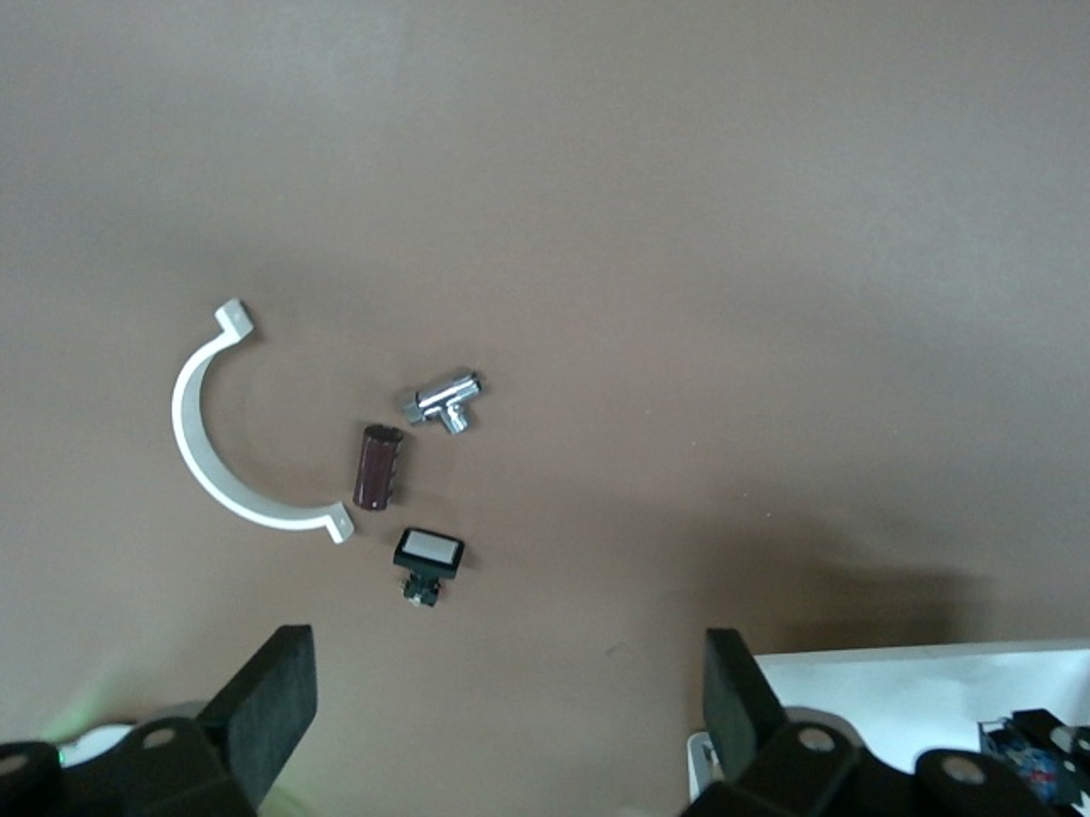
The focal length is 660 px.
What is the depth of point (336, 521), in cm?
51.9
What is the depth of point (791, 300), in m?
0.455
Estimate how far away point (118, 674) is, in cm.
61.6
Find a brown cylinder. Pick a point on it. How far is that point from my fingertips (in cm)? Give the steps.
Where the fingertips would meet: at (508, 665), depth ≈ 16.4 cm
Brown cylinder: at (380, 450), depth ≈ 48.9 cm
Forward = object depth - fingertip depth = 48.9 - 16.4 = 32.5 cm
Right of the fingertips ≈ -11.5 cm
Down from the fingertips ≈ -3.7 cm
Distance = √(forward² + right² + down²) = √(32.5² + (-11.5)² + (-3.7)²) = 34.7 cm
